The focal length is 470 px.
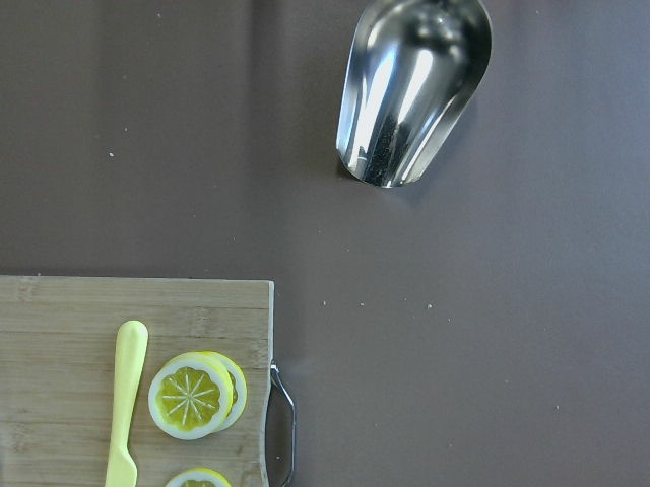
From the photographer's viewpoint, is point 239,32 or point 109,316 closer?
point 109,316

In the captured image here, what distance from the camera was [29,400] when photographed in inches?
13.78

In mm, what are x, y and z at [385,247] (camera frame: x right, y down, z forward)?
(46, 4, 365)

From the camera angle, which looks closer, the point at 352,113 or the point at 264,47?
the point at 352,113

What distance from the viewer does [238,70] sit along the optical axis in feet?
1.229

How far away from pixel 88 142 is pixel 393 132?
0.241 m

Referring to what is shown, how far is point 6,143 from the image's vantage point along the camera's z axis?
0.378 meters

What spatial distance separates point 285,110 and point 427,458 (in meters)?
0.290

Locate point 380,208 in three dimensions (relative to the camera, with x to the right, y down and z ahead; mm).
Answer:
(42, -26, 366)

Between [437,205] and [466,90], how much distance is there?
8.6cm

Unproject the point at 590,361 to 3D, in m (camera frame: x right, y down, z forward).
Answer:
(0.201, 0.091, 0.356)

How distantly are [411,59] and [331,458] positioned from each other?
1.004ft

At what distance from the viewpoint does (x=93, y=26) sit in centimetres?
38.0

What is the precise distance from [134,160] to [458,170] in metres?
0.256

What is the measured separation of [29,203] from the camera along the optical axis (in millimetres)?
375

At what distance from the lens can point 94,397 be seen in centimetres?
34.9

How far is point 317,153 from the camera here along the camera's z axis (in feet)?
1.213

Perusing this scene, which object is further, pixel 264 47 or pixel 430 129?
pixel 264 47

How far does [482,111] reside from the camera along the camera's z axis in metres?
0.367

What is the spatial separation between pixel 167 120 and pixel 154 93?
0.024 metres

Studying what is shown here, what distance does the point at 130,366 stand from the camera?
1.118 feet
